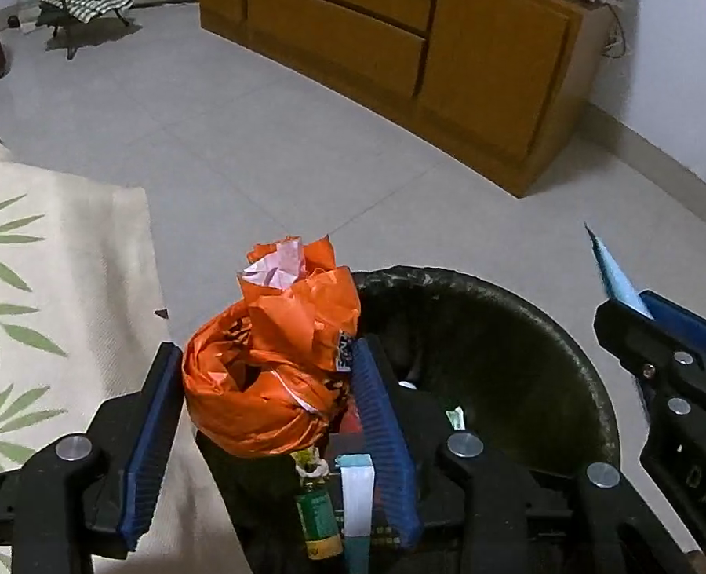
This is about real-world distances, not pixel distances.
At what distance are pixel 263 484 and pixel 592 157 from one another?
145.9 cm

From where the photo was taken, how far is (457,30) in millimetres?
981

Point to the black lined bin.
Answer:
(534,305)

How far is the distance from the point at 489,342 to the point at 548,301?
729mm

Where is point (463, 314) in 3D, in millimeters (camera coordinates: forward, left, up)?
(328, -77, -20)

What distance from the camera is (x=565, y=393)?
28.8 centimetres

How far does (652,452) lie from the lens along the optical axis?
0.285 ft

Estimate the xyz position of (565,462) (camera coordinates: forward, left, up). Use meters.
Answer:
(0.274, -0.139, -0.113)

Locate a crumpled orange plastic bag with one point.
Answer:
(267, 376)

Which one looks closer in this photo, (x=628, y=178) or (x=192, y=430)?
(x=192, y=430)

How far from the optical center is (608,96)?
1.32m

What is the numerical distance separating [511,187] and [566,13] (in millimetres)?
475

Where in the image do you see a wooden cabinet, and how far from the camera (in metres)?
(377, 23), 1.114 metres

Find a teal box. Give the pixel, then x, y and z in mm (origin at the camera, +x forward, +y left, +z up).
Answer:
(355, 510), at (304, -7, -151)

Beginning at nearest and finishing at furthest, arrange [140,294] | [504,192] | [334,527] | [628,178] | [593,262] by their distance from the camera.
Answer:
[140,294] → [334,527] → [593,262] → [504,192] → [628,178]

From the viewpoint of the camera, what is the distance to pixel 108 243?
195mm

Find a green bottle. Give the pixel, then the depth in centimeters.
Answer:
(316,517), 29.2 centimeters

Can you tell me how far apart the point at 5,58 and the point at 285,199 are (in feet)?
4.32

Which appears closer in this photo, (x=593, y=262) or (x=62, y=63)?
(x=593, y=262)

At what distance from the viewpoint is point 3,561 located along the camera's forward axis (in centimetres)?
9.2

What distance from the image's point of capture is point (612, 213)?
1205 millimetres

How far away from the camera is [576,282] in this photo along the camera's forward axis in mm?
1026
